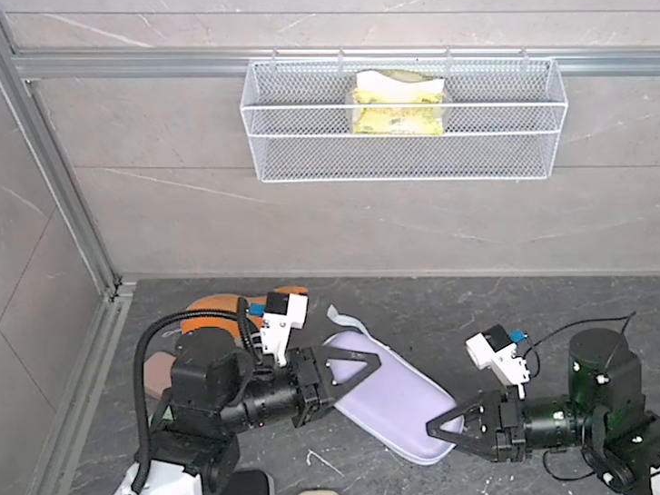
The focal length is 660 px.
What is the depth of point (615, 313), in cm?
118.6
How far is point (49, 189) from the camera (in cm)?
107.7
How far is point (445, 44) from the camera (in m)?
0.930
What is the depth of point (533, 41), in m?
0.925
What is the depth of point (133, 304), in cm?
119.5
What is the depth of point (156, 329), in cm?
71.1
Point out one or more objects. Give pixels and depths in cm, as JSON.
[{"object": "yellow packet in basket", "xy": [401, 101], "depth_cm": 88.9}]
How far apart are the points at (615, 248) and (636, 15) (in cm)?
42.8
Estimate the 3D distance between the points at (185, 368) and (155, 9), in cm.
55.9
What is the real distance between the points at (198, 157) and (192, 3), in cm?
24.2
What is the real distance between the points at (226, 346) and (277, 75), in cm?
48.2
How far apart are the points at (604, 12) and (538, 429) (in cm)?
58.8
